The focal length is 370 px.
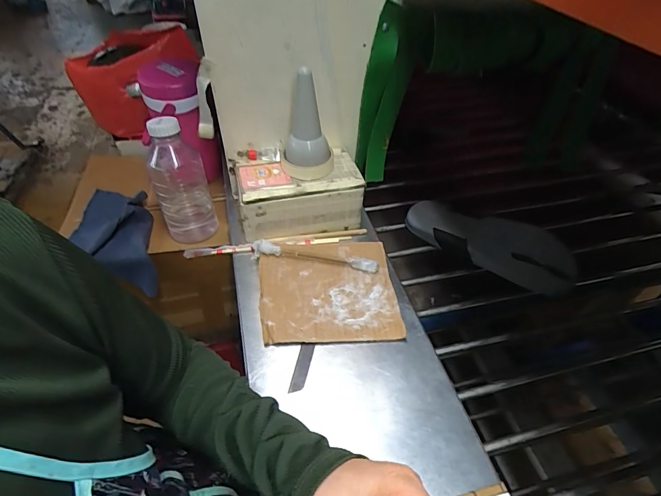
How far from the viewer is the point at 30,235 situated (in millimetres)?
190

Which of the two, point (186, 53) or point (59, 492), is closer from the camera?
point (59, 492)

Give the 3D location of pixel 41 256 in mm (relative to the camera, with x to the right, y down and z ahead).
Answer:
(-148, 4, 192)

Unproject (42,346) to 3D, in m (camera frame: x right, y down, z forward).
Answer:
(-0.146, 0.050, 0.190)

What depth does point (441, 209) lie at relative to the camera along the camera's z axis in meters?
0.682

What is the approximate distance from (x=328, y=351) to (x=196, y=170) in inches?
16.77

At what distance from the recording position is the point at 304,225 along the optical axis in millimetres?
596

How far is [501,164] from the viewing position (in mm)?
867

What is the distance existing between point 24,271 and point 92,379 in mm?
72

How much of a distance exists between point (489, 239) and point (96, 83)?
0.856 m

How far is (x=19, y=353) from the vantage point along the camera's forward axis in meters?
0.181

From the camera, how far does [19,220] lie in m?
0.189

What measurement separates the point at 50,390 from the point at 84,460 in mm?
44

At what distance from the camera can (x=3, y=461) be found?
165 mm

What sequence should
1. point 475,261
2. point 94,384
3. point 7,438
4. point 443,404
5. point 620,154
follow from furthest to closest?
1. point 620,154
2. point 475,261
3. point 443,404
4. point 94,384
5. point 7,438

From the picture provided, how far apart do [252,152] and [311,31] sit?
20.1 centimetres

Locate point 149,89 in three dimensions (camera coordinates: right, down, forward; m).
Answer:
(-0.326, -0.287, 0.677)

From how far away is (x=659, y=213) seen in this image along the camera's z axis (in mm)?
809

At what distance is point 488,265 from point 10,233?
1.948 feet

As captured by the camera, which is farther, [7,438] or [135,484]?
[135,484]

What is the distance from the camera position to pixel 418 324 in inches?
19.95

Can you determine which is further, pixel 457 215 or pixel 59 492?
pixel 457 215

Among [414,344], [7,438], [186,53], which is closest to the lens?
[7,438]
